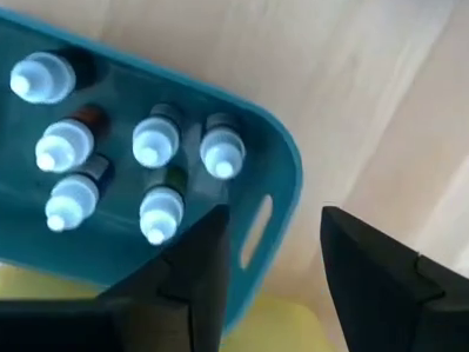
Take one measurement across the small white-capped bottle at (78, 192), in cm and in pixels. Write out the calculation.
Real size: about 1.7 cm
Opposite edges: (64, 178), (94, 209)
Apparent size = sqrt((94 - 64)^2 + (209 - 178)^2) = 43 px
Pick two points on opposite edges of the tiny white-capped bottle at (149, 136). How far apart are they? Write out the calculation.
Real size: about 1.8 cm
Opposite edges: (133, 136), (180, 136)
Apparent size = 180 - 133 = 47 px
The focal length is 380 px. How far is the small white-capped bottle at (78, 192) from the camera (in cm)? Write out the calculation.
Depth = focal length * real size / apparent size = 380 * 1.7 / 43 = 15.0 cm
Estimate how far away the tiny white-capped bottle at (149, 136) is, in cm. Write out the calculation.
Depth = focal length * real size / apparent size = 380 * 1.8 / 47 = 14.6 cm
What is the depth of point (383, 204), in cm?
20.5
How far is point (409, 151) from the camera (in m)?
0.196
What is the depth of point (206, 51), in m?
0.171
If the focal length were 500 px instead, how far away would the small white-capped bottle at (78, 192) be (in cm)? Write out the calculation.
Depth = focal length * real size / apparent size = 500 * 1.7 / 43 = 19.8 cm
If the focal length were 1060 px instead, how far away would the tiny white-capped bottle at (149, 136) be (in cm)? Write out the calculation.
Depth = focal length * real size / apparent size = 1060 * 1.8 / 47 = 40.6 cm
